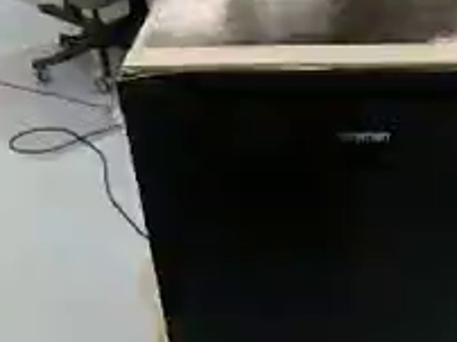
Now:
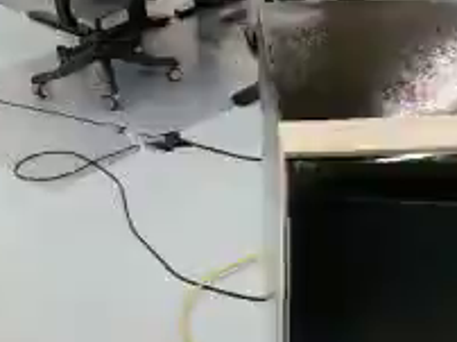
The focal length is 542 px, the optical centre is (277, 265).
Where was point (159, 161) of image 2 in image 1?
hidden
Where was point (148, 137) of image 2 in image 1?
hidden
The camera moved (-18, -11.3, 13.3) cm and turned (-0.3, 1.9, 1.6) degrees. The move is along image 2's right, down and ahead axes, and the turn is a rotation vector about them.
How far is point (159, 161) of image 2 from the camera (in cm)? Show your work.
Match in image 1: hidden, so can't triangulate
Depth ≈ 194.3 cm
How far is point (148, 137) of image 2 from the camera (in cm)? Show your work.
Match in image 1: hidden, so can't triangulate
Depth ≈ 207.6 cm
